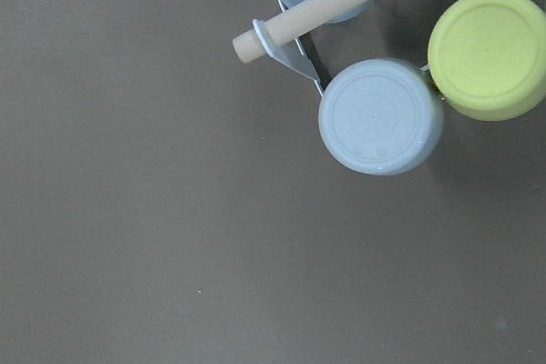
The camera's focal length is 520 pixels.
From the camera's view, is the claim 'the yellow cup at (495, 56) is not right of the grey-blue cup at (381, 117)' mistaken?
yes
If fog creeps into the image from the bottom edge, which of the yellow cup at (495, 56) or the grey-blue cup at (381, 117) is swallowed first?
the grey-blue cup
A crop window is centered on the grey-blue cup at (381, 117). To re-center it on the yellow cup at (495, 56), which way should it slide, left or right?
right
